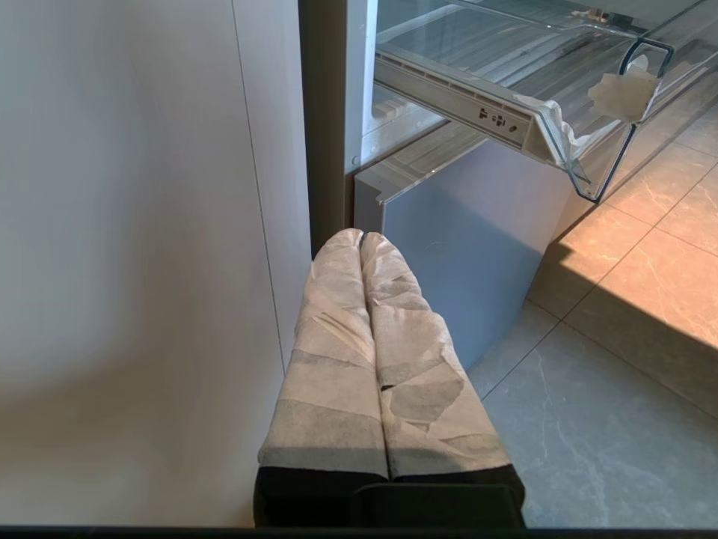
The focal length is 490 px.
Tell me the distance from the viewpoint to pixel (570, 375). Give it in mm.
around 1301 mm

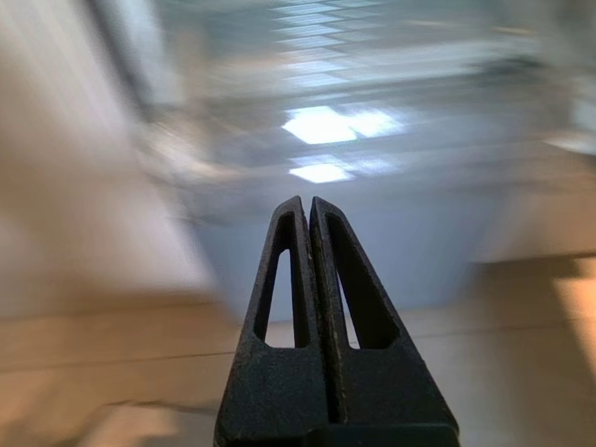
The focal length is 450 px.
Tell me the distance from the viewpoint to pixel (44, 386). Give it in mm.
around 1210 mm

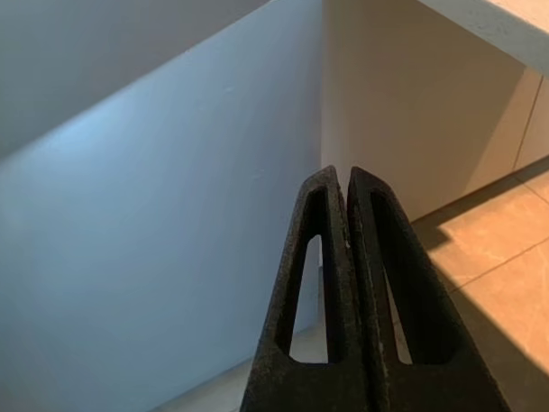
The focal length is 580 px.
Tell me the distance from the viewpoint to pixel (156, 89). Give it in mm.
around 705 mm

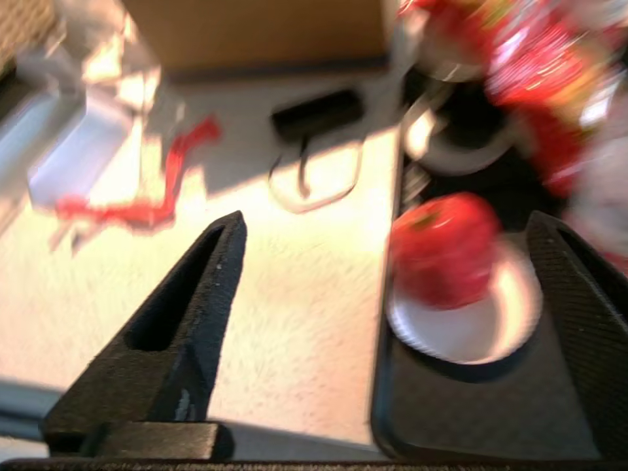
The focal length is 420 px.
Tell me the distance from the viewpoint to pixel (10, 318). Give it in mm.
around 417 mm

